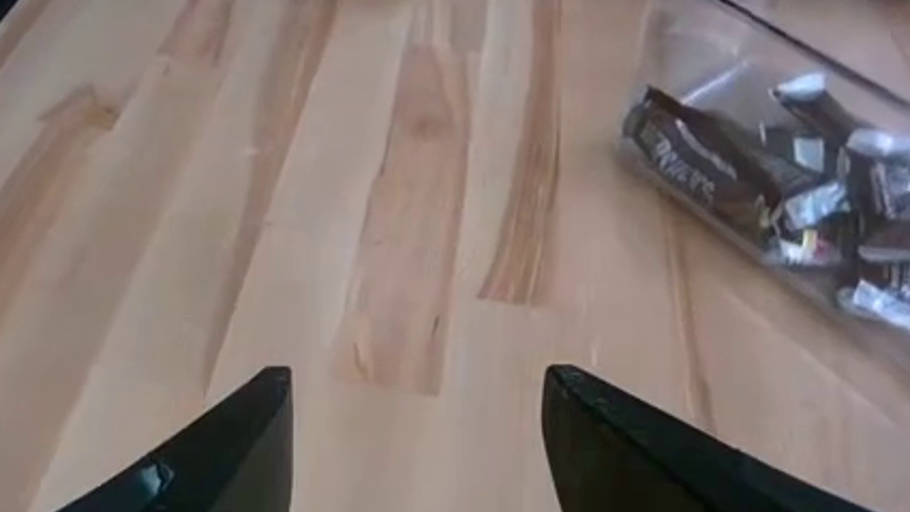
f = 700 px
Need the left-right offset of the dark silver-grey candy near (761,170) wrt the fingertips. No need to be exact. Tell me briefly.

Approximately 16 cm to the right.

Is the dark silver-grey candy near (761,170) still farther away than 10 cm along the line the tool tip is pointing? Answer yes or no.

yes

